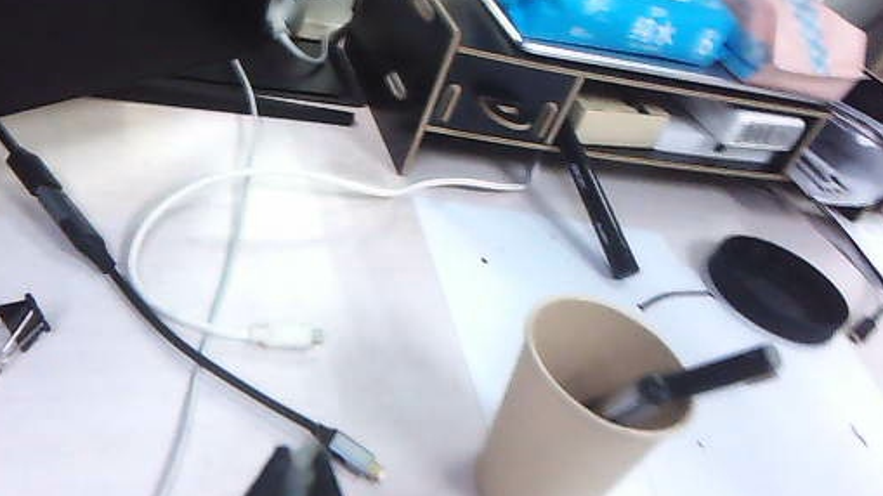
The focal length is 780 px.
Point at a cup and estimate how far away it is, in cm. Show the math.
Position in the image: (578, 420)
Endpoints: (502, 397), (650, 452)
Size in the image = √((650 - 502)² + (452 - 397)²) = 158 px
Actual size ≈ 6.3 cm
Distance = focal length · actual size / size in the image = 780 · 6.3 / 158 = 31.1 cm
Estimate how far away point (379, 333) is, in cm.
43.7
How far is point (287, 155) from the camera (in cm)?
55.5
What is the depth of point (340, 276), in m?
0.467
